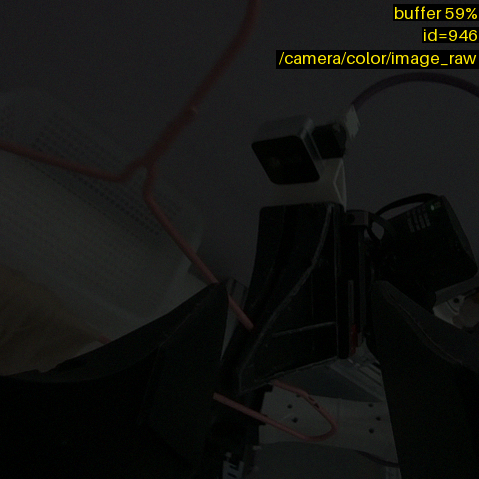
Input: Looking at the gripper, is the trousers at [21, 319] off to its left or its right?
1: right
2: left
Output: 2
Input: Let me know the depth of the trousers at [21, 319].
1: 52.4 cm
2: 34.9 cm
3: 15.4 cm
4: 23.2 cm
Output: 4
